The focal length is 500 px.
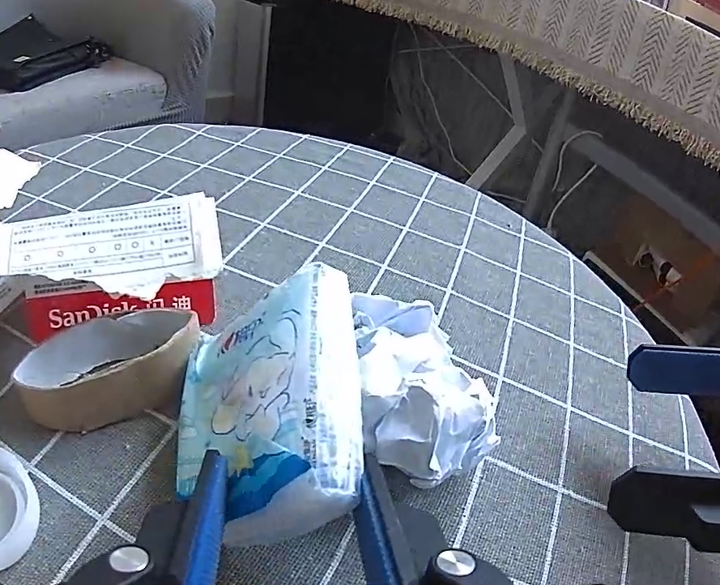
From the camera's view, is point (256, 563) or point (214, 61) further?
point (214, 61)

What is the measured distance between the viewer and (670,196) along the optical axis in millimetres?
846

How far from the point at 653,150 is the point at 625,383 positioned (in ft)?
2.879

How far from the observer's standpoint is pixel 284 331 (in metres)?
0.131

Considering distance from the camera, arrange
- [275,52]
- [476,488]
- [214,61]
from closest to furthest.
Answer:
[476,488]
[275,52]
[214,61]

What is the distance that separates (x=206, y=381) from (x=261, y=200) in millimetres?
153

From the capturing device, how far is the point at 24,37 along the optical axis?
3.041 ft

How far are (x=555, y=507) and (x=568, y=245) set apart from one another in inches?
41.21

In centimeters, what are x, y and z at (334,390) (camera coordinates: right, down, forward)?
(-0.6, 2.3, 11.6)

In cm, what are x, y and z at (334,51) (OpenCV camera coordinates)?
(-6.0, -76.6, 145.1)

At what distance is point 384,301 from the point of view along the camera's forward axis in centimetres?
16.4

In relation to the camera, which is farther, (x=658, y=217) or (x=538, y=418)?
(x=658, y=217)

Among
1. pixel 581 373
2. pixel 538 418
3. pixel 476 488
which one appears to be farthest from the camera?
pixel 581 373

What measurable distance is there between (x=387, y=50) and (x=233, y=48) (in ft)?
1.704

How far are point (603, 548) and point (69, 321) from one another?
21.3 cm

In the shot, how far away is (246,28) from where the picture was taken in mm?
1370

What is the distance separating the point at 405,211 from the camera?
0.934ft

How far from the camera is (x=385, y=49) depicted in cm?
154.8

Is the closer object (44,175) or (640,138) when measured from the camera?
(44,175)

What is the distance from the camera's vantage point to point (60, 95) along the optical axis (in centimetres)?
80.6

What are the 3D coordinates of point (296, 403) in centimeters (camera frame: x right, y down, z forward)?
(-1.5, 2.6, 11.4)

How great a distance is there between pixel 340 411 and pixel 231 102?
1.730 metres

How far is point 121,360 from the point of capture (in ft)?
0.541
